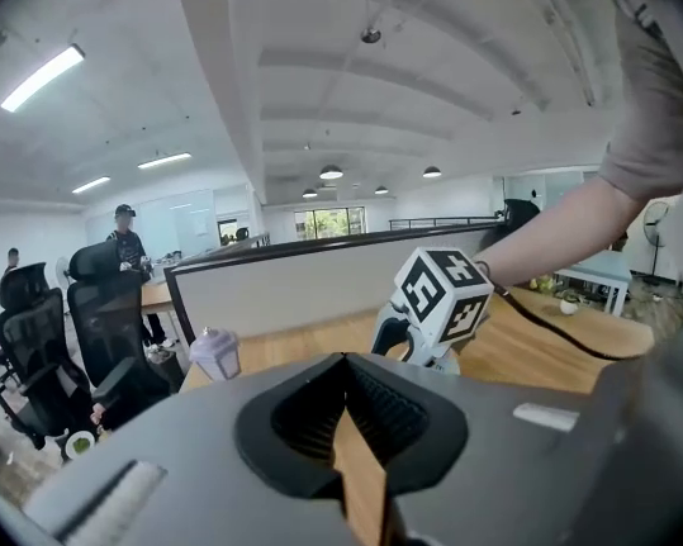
Q: how far is point [275, 253] from point [216, 270] in real life
A: 18.5 centimeters
Q: At what distance from the camera does point [226, 357] appear?
A: 24.6 centimeters
Q: Distance of point [275, 253] from the lens?
A: 56.8 centimeters
Q: Tell me the distance between the camera and point [260, 134].
A: 385.9 centimeters
